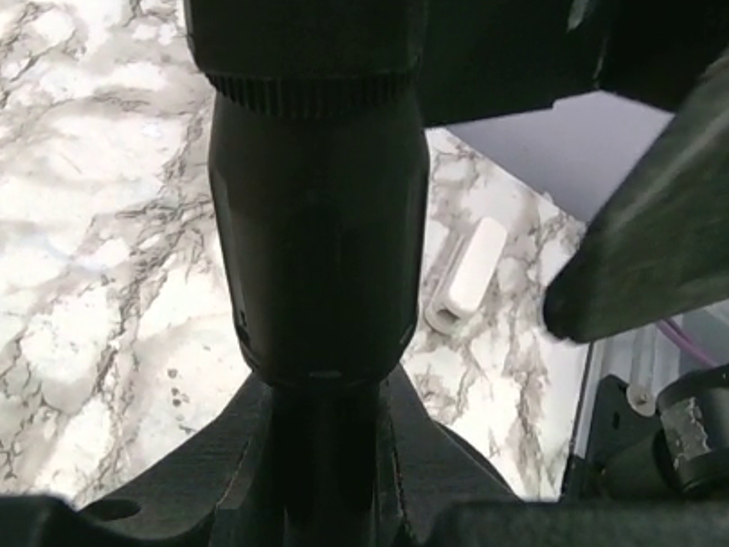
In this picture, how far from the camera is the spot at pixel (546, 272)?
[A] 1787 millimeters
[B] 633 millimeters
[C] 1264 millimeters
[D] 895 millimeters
B
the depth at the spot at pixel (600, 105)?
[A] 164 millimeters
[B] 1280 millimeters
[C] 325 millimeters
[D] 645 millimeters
D
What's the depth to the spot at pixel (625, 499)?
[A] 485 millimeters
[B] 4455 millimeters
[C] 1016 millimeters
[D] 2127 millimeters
A
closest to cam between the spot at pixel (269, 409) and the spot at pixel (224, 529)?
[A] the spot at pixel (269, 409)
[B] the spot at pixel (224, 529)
B
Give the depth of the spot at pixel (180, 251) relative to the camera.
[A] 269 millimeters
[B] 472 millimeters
B
